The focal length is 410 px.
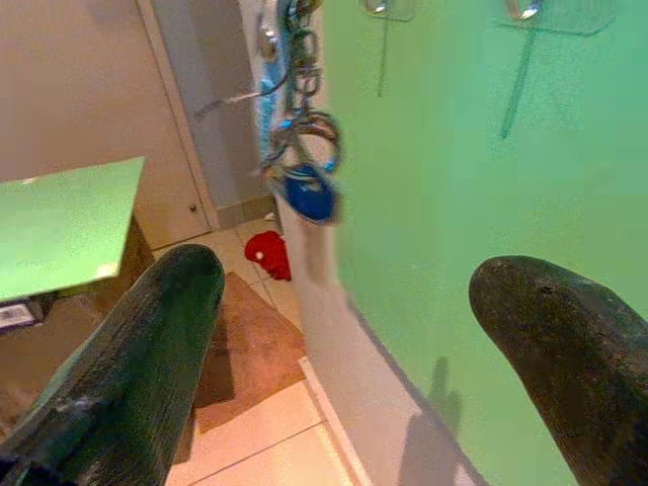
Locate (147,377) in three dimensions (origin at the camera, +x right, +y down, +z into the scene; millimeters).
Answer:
(-28, 22, 63)

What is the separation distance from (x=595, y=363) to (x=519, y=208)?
139 mm

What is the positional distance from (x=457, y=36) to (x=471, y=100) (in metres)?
0.03

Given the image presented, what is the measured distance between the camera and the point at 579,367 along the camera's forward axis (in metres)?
0.07

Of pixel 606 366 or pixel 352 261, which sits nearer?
pixel 606 366

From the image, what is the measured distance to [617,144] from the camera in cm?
14.1

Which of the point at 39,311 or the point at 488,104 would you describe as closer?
the point at 488,104

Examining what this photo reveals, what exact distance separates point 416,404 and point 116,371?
389mm

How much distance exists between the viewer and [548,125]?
163 millimetres

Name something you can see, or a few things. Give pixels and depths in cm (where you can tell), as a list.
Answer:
- brown mat [253, 344]: 105.7 cm
- blue tag [309, 192]

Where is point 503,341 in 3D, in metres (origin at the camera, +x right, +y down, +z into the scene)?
(0.038, 0.022, 0.087)

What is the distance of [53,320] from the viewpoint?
2.009ft

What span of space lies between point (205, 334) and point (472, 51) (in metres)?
0.17

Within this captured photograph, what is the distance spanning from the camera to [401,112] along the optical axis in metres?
0.25

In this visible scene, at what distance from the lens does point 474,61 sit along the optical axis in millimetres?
187

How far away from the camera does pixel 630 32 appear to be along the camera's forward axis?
0.13 m

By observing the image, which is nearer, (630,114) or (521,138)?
(630,114)

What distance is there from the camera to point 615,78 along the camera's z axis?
136mm
